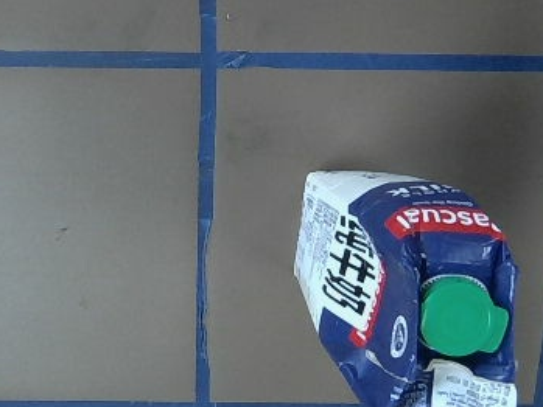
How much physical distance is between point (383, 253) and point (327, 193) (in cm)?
10.3

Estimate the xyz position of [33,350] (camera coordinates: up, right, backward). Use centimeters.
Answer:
(-10.1, -16.4, -48.3)

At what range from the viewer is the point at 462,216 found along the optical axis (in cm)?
31.5

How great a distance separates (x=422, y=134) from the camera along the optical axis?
18.52 inches

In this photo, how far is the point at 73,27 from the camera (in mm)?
440

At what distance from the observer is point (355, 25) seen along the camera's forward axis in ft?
1.48

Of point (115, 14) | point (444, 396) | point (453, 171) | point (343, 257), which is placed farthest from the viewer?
point (453, 171)

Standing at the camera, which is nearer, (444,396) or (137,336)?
(444,396)

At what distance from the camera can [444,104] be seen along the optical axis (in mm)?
467

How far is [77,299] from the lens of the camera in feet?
1.57

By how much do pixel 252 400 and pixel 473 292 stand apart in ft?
0.83

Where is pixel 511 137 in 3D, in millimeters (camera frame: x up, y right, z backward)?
(42, 154, -475)

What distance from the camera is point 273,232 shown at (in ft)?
1.57

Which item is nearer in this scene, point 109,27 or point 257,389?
point 109,27

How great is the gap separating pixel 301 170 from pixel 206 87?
0.265 ft

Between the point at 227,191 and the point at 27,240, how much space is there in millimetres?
137

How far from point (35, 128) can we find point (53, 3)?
77 millimetres

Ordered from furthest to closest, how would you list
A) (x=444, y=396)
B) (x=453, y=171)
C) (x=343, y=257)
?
(x=453, y=171) → (x=343, y=257) → (x=444, y=396)

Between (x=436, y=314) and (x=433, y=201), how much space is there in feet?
0.18

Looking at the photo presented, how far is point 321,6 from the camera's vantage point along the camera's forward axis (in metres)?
0.45

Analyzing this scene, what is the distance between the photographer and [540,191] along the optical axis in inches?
19.08

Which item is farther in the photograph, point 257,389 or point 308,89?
point 257,389

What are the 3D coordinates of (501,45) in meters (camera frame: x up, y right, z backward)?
(0.098, 0.143, -0.462)
